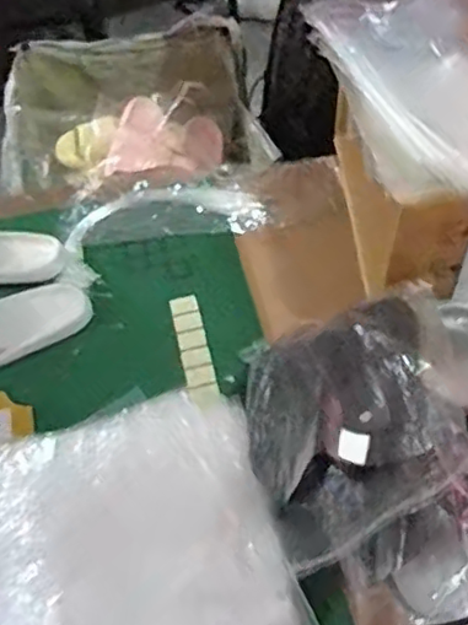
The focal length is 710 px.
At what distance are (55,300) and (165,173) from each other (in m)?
0.278

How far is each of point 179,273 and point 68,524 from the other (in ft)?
1.288

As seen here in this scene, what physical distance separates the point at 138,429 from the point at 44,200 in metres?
0.445

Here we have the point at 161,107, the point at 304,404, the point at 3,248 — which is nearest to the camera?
the point at 304,404

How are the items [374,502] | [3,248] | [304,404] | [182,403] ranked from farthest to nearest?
1. [3,248]
2. [182,403]
3. [304,404]
4. [374,502]

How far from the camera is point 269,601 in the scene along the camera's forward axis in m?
0.703

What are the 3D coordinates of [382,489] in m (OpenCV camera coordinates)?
(0.144, 0.171, 0.666)

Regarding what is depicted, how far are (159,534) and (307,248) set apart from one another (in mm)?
460

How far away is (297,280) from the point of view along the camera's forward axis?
0.983 m

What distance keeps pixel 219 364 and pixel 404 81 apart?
43.4 cm

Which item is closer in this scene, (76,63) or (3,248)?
(3,248)

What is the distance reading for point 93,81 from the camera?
1.334 metres

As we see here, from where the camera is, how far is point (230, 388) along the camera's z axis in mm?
891

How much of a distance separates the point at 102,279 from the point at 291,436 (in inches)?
16.17

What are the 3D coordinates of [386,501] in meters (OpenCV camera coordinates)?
(0.142, 0.177, 0.643)

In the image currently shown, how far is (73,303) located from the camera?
980 millimetres

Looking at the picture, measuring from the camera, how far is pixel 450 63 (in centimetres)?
89.8

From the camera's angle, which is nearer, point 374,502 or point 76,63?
point 374,502

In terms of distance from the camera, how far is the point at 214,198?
3.577ft

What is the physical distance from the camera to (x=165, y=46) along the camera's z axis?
4.411 feet

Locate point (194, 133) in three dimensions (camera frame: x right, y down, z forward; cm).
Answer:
(-7.0, -32.4, 131.4)

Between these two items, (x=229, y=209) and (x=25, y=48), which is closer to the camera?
(x=229, y=209)

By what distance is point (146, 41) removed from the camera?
134.4 cm
